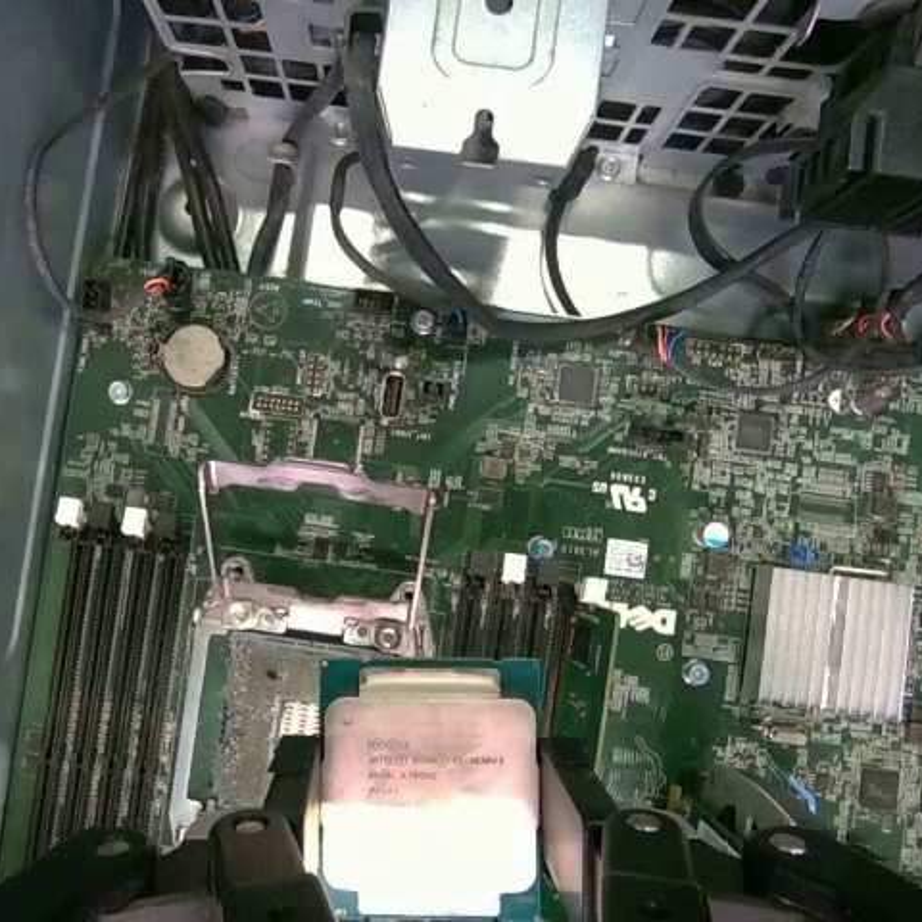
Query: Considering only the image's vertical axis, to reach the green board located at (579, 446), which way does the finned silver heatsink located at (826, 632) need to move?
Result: up
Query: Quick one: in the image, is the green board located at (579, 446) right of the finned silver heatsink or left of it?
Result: left
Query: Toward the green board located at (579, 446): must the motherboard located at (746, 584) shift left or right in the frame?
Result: left
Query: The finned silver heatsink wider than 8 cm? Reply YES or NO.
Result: NO
